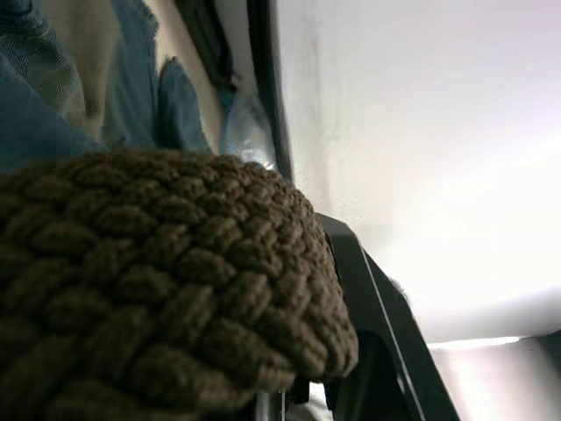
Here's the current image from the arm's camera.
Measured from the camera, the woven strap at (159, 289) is 5.1 centimetres away.
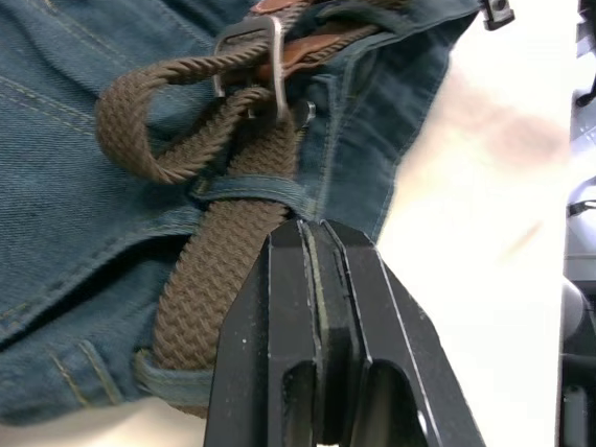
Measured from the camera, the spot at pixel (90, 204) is 14.1 centimetres away.
